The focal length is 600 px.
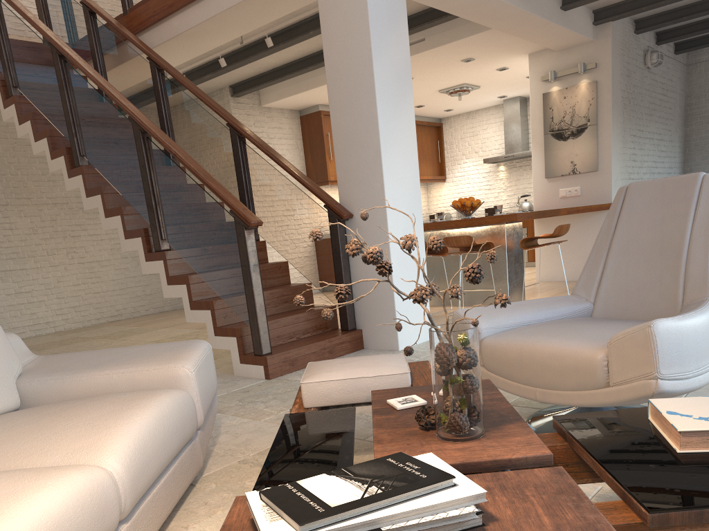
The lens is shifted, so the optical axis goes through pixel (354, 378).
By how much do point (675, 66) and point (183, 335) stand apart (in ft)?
26.2

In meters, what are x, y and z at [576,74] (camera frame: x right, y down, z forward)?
(2.63, -3.61, 7.17)

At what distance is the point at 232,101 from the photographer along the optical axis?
27.5 feet

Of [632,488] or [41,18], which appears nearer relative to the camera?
[632,488]

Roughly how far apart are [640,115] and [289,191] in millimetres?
5481

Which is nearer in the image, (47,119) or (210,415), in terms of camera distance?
(210,415)

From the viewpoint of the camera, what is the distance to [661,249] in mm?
2571

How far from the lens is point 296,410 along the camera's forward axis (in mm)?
2212

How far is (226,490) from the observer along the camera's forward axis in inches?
91.4

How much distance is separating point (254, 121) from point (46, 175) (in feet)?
9.60

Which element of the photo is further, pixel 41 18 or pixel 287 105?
pixel 287 105

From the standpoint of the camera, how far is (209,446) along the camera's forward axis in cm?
286

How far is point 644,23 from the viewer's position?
7.32m

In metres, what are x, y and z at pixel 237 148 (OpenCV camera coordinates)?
(-0.98, -1.92, 5.05)

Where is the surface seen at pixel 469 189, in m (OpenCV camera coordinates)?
(2.17, -3.57, 11.41)

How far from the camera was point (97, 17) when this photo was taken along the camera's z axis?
647 centimetres

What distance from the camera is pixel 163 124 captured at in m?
5.63

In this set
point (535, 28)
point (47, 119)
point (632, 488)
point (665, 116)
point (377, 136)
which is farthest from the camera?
point (665, 116)

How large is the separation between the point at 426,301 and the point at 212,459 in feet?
5.19

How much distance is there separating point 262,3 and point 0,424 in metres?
4.58

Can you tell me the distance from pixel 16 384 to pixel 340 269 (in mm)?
2704

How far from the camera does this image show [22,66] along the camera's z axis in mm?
5351

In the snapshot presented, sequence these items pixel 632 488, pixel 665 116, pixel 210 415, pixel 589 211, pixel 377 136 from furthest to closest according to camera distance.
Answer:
pixel 665 116 > pixel 589 211 > pixel 377 136 > pixel 210 415 > pixel 632 488
